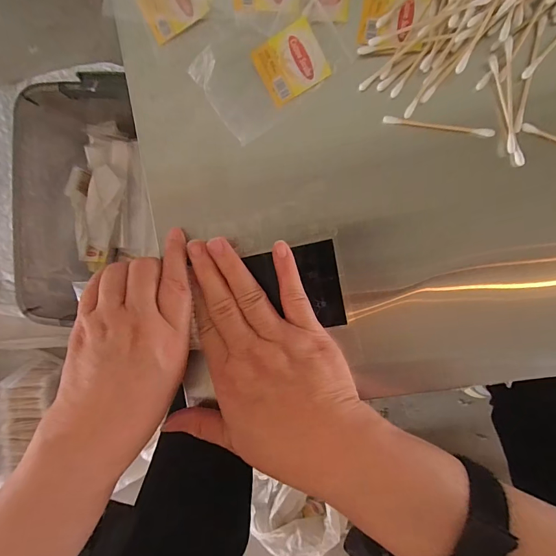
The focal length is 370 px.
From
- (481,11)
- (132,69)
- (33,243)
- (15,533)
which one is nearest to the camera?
(15,533)

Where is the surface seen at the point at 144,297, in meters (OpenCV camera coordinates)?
(-0.086, 0.012, 0.238)

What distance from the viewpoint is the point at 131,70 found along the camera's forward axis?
0.869 feet

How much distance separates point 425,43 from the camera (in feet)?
0.788

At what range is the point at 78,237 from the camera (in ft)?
2.244

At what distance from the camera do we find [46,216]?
2.067 feet

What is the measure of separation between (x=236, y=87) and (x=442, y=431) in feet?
2.514

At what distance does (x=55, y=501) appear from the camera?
0.205m

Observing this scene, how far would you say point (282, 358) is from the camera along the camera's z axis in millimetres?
239

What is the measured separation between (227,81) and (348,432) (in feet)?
0.793

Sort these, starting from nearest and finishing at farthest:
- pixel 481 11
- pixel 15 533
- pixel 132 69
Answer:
pixel 15 533
pixel 481 11
pixel 132 69

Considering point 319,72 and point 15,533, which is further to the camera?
point 319,72

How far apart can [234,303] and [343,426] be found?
104mm

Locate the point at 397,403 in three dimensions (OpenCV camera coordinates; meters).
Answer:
(0.236, 0.248, 0.727)

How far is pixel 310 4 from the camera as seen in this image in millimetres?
242

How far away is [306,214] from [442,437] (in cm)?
70.0

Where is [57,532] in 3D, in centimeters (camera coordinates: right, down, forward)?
(-12.3, 14.2, 20.5)

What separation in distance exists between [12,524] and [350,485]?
0.185m

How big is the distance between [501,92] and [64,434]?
34.4 cm

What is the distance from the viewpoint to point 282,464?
0.732 feet

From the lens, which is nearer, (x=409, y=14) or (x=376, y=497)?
(x=376, y=497)

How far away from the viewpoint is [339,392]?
0.780 feet

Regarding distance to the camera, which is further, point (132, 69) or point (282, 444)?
point (132, 69)
